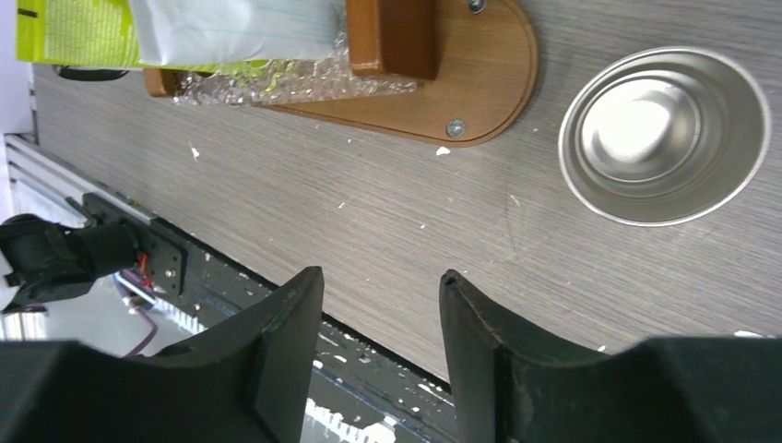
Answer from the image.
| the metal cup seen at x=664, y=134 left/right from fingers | right 0.17 meters |
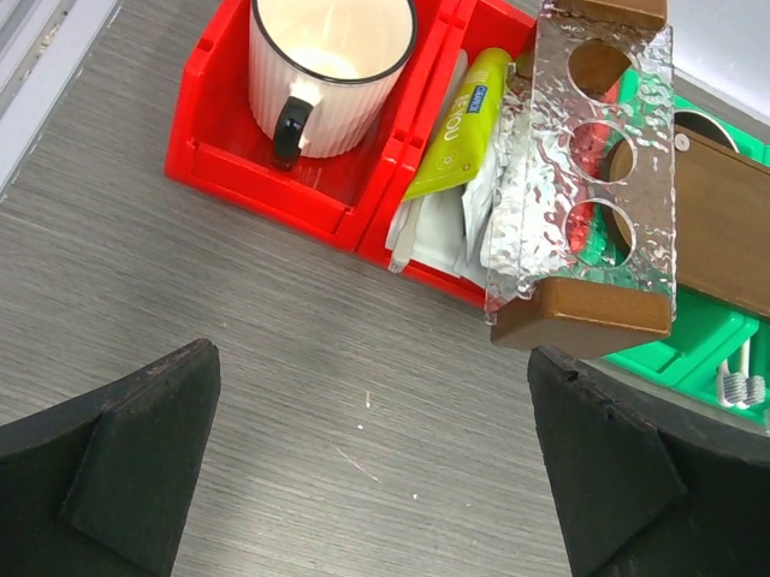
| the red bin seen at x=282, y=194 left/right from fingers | left 0.05 meters |
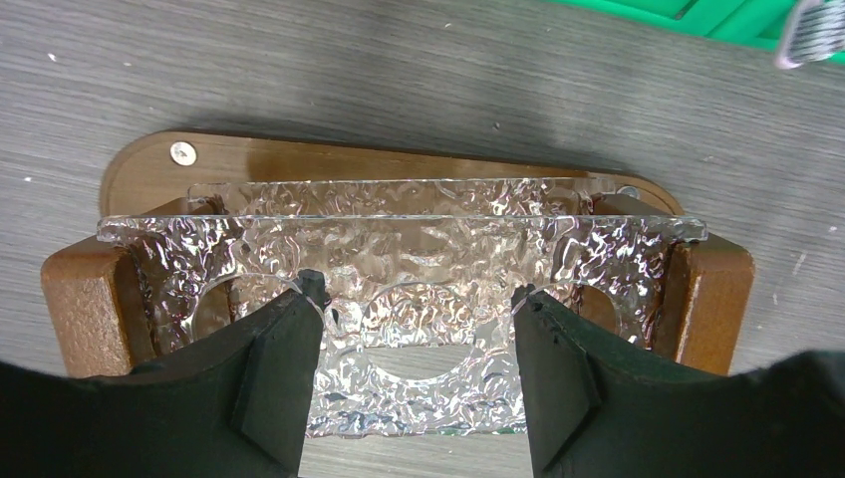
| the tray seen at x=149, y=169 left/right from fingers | left 0.13 meters |
